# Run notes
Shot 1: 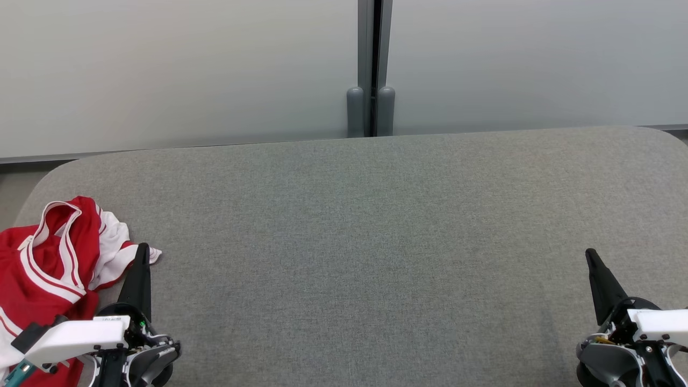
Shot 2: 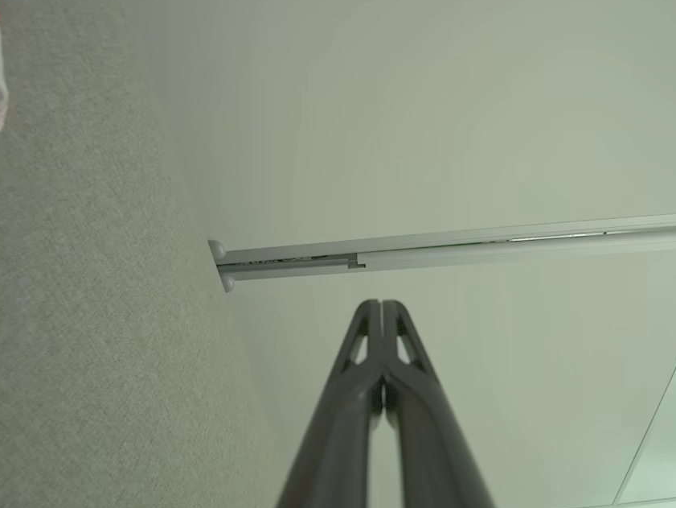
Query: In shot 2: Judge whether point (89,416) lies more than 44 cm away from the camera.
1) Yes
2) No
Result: 2
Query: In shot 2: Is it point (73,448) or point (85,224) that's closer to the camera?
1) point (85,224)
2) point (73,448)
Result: 2
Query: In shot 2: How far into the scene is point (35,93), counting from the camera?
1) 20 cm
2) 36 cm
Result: 1
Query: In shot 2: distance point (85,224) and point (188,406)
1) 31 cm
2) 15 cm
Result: 2
